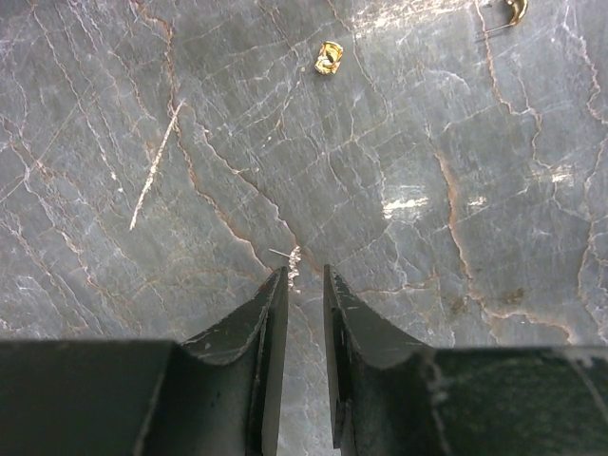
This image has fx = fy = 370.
measured depth of the surface at 446,335:
179 mm
the surface at 586,303 to the surface at 446,335 dist:
64 mm
measured depth of the surface at 351,131:
163 mm
